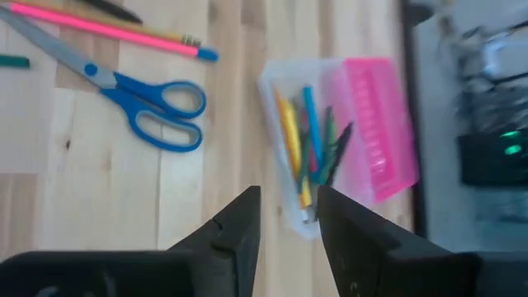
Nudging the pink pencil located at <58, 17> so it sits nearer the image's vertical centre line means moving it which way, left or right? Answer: right
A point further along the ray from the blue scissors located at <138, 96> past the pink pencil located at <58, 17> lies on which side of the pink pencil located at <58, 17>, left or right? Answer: left
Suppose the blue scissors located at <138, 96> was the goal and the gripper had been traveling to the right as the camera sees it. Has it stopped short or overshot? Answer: overshot
